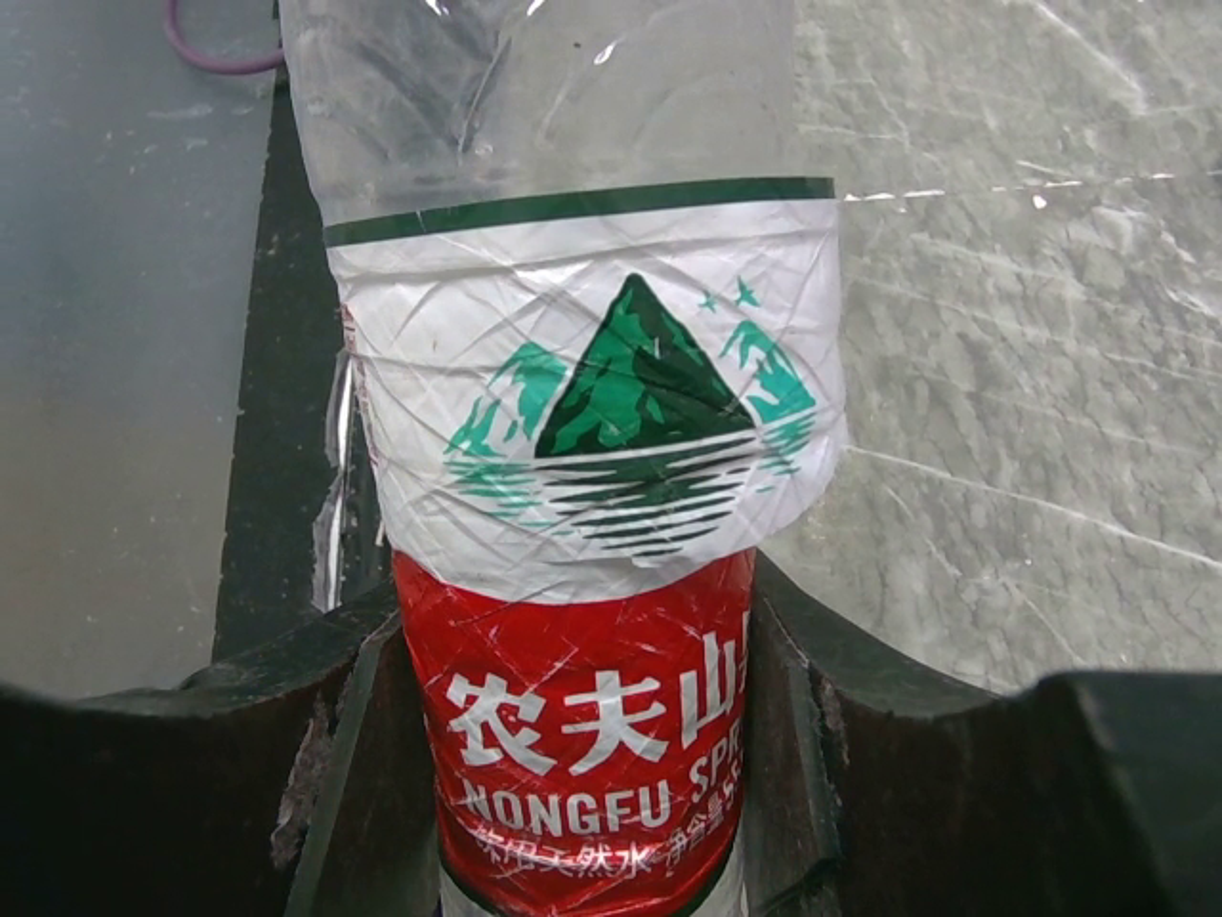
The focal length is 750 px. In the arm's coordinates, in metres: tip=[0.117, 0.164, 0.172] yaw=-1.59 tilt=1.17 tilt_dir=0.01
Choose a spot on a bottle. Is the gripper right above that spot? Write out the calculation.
Bottle: pixel (583, 256)
Where the gripper would land: (598, 547)
Gap right in the picture: about 0.010 m
Gap up in the picture: about 0.011 m
Picture right, in the arm's axes = (cos(yaw), sin(yaw)) = (cos(-1.59), sin(-1.59)) = (-0.019, -1.000)
Picture up, in the arm's axes = (-sin(yaw), cos(yaw)) = (1.000, -0.019)
Move = gap right * picture right + gap up * picture up = 0.010 * (-0.019, -1.000) + 0.011 * (1.000, -0.019) = (0.011, -0.010) m
Goal = tip + move = (0.117, 0.164) + (0.011, -0.010) = (0.128, 0.154) m
Distance to move = sqrt(0.011^2 + (-0.010)^2) = 0.015 m
Lined up (within 0.02 m)? 0.015 < 0.02, so yes
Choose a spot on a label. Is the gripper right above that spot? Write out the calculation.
Label: pixel (600, 381)
Where the gripper would land: (598, 547)
Gap right in the picture: about 0.010 m
Gap up in the picture: about 0.001 m
Picture right, in the arm's axes = (cos(yaw), sin(yaw)) = (cos(-1.59), sin(-1.59)) = (-0.019, -1.000)
Picture up, in the arm's axes = (-sin(yaw), cos(yaw)) = (1.000, -0.019)
Move = gap right * picture right + gap up * picture up = 0.010 * (-0.019, -1.000) + 0.001 * (1.000, -0.019) = (0.001, -0.010) m
Goal = tip + move = (0.117, 0.164) + (0.001, -0.010) = (0.118, 0.154) m
Distance to move = sqrt(0.001^2 + (-0.010)^2) = 0.010 m
Lined up (within 0.02 m)? 0.010 < 0.02, so yes
